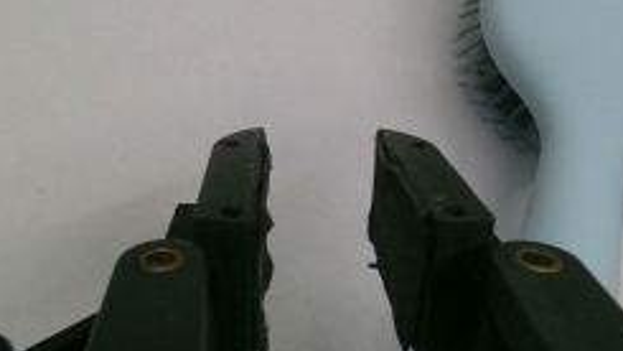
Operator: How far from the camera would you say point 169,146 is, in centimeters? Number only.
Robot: 14.9
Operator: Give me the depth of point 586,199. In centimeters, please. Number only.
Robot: 12.9
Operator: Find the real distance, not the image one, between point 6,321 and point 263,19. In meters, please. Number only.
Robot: 0.114
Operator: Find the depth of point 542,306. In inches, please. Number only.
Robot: 2.7
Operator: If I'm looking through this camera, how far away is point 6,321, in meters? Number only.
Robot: 0.121
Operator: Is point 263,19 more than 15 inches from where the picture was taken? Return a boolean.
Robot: false
